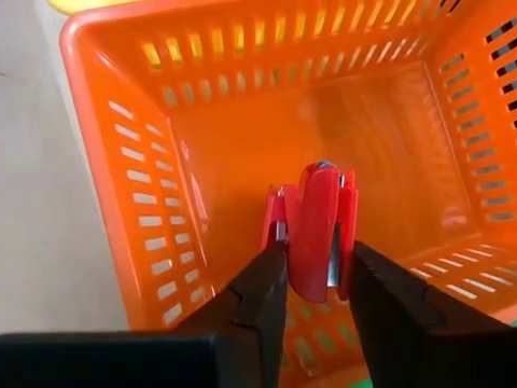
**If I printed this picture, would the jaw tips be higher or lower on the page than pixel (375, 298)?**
Higher

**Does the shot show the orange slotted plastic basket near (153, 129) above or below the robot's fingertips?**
Above

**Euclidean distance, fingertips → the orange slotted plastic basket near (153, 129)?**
Approximately 7.5cm

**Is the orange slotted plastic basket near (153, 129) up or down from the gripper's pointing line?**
Up

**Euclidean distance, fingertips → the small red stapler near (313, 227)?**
Approximately 1.7cm

